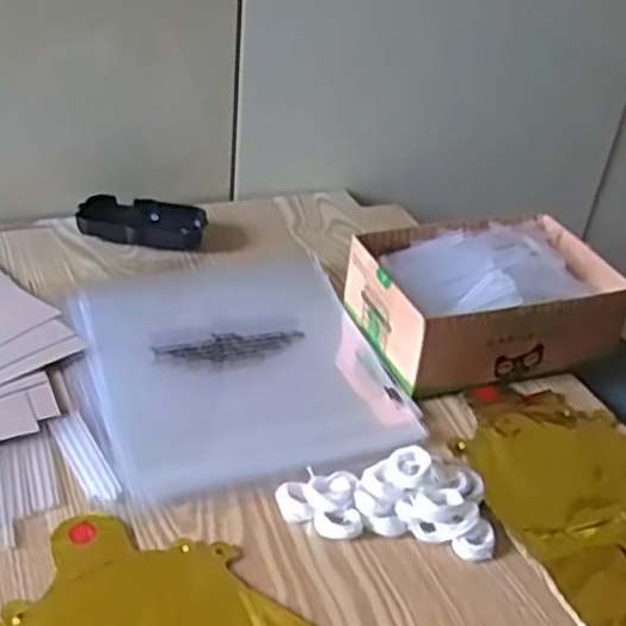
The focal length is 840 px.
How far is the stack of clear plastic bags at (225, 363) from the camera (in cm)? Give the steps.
Edges: (118, 474), (416, 408)
Real size ≈ 22.6 cm
Apparent size = √((416 - 118)² + (474 - 408)²) = 305 px
Depth = focal length · real size / apparent size = 840 · 22.6 / 305 = 62.2 cm
